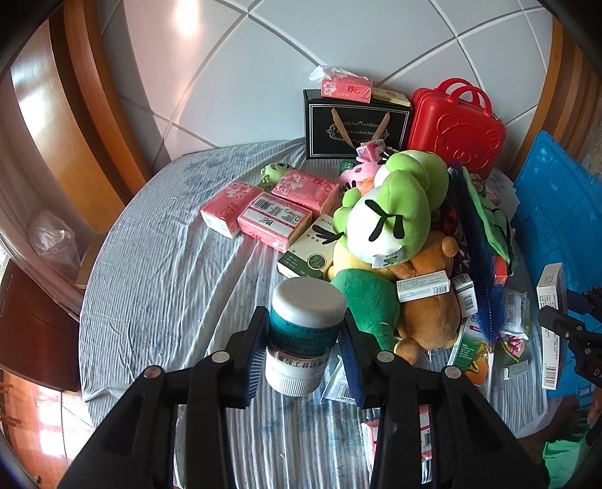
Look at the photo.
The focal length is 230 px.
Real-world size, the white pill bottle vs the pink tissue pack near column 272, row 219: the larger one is the pink tissue pack.
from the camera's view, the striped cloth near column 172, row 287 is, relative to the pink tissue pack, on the left.
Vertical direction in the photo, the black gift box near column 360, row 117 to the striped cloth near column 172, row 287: down.
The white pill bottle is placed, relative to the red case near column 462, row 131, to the left in this shot.
